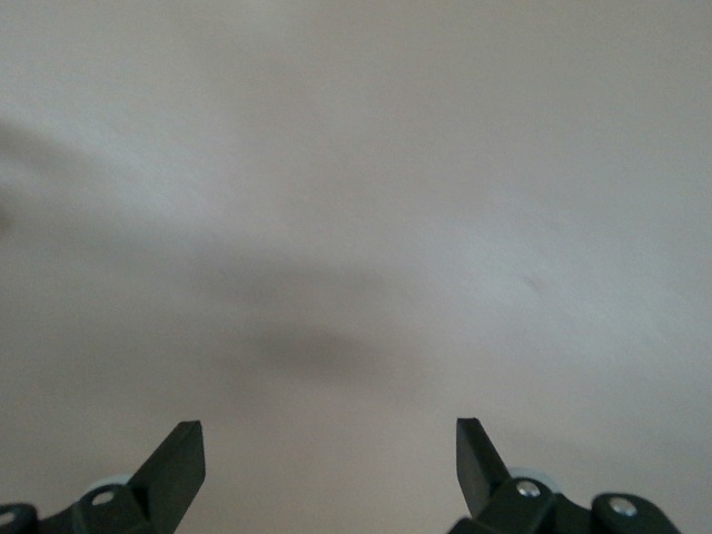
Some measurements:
Operator: Not the pixel distance, the real one: how far is pixel 89,175 from pixel 272,515? I need it in centimeters. Format: JSON
Robot: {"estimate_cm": 32.1}
Operator: quick check: pixel 655,277 or pixel 32,369 closer to cam? Format: JSON
Robot: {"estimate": "pixel 655,277"}
Operator: does pixel 572,185 sit further than 10 cm away from the lens
Format: JSON
Robot: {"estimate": true}
Operator: Determine the distance from pixel 572,185 to pixel 210,46. I need it in centimeters. Format: JSON
Robot: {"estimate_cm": 30.6}
